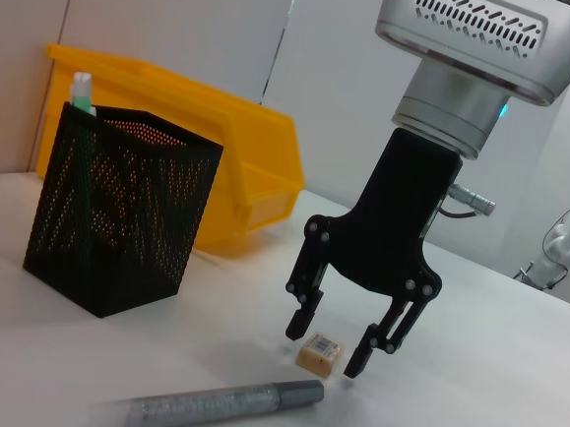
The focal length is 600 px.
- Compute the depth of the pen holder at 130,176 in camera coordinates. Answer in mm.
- ~339 mm
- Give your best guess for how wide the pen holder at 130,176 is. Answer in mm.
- ~97 mm
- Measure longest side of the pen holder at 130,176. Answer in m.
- ~0.140 m
